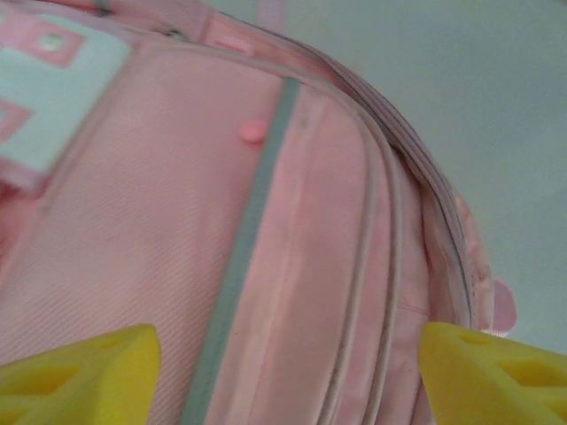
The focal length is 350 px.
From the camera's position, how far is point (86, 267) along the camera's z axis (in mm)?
150

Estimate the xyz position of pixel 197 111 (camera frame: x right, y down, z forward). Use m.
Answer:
(-0.047, -0.053, 0.186)

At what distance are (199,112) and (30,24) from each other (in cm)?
11.9

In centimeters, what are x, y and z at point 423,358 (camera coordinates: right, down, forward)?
(3.7, 3.9, 9.1)

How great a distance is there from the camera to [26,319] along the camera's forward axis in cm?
13.9

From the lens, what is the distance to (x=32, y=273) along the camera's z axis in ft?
0.478

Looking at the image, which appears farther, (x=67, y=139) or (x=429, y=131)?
(x=429, y=131)

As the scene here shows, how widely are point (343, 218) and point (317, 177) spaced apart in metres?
0.024

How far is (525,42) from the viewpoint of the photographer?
0.349 metres

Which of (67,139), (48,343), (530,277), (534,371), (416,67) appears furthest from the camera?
(416,67)

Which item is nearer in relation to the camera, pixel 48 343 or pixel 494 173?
pixel 48 343

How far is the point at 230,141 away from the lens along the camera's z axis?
0.183 meters

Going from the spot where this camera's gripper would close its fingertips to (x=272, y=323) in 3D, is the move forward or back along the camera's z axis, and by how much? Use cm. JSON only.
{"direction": "forward", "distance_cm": 5.5}

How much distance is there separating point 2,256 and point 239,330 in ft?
0.355

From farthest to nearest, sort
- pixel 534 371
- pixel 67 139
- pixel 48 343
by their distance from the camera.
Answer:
pixel 67 139 → pixel 48 343 → pixel 534 371

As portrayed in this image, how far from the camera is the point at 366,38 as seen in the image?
0.337m

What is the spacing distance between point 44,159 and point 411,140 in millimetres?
205

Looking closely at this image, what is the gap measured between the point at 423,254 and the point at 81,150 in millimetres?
197

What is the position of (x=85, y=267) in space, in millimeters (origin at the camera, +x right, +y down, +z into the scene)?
(-86, 25, 150)

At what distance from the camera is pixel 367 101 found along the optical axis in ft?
0.778

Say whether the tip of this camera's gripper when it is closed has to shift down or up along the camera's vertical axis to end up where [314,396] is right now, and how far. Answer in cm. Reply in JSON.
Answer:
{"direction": "down", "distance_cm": 4.1}

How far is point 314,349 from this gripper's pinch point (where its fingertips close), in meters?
0.059

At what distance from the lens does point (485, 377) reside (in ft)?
0.210

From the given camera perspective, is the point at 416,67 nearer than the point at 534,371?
No

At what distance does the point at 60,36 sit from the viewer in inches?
8.05

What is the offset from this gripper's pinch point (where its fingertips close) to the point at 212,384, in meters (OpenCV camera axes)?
(-0.030, 0.033, 0.041)

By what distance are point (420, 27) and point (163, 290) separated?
1.146 ft
